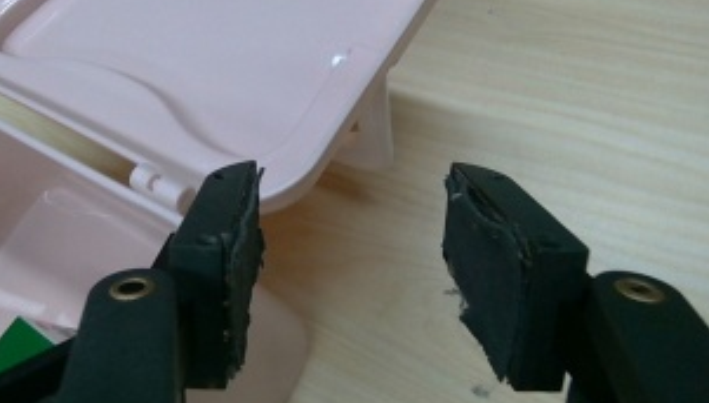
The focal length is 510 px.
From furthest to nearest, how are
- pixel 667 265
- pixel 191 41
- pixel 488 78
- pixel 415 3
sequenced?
pixel 488 78
pixel 667 265
pixel 191 41
pixel 415 3

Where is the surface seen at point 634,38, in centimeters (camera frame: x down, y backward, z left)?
(-8.8, -28.3, -15.0)

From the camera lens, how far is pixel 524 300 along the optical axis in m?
0.077

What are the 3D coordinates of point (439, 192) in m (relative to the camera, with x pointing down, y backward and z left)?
(-0.005, -0.271, -0.043)

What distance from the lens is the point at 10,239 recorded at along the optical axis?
0.300 metres

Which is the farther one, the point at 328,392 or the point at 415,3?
the point at 328,392

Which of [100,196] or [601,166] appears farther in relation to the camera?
[100,196]

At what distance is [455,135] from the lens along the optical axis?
28.1 cm

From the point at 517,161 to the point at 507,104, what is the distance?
0.034m

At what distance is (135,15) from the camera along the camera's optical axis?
23.2cm

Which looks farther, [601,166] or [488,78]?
[488,78]

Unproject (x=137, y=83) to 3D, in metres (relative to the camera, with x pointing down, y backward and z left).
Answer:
(-0.049, -0.204, 0.091)

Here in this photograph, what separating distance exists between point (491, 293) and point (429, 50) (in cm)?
24.1

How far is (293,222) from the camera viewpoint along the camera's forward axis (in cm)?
27.8

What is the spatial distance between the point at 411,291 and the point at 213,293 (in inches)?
7.49

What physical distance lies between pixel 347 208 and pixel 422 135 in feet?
0.190

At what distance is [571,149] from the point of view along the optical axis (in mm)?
267

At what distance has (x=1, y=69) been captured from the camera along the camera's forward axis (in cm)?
20.8

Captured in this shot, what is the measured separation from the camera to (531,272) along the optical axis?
7.5 centimetres

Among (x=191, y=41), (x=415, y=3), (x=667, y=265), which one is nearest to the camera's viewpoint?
(x=415, y=3)

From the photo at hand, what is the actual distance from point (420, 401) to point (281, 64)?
161mm

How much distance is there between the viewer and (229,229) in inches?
3.01

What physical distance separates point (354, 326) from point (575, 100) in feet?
0.538
